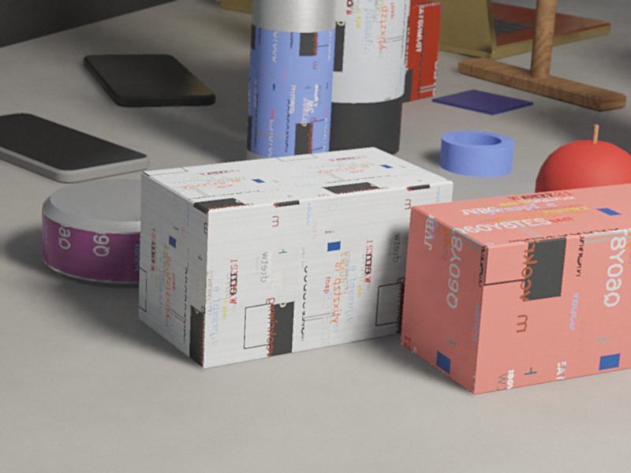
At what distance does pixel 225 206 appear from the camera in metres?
0.67

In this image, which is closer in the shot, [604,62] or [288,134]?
[288,134]

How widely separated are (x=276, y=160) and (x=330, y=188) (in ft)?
0.17

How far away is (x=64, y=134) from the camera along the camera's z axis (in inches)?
40.70

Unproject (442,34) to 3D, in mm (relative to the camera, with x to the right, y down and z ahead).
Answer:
(116, -184, 1415)

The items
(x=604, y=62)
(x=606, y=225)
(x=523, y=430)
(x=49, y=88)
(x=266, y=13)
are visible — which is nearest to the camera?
(x=523, y=430)

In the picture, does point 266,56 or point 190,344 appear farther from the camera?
point 266,56

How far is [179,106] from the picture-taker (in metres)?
1.16

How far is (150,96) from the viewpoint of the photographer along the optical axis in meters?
1.15

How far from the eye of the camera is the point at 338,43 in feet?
3.32

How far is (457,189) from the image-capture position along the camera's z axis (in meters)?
0.98

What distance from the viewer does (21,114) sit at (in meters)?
1.08

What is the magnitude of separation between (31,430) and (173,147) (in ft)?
1.49

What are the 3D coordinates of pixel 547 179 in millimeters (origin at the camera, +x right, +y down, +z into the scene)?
(131, -32, 876)

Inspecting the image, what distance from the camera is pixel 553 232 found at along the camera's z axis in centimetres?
67.7

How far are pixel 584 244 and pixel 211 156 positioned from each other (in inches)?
15.91

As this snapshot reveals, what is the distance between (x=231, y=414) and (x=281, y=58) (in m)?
0.36
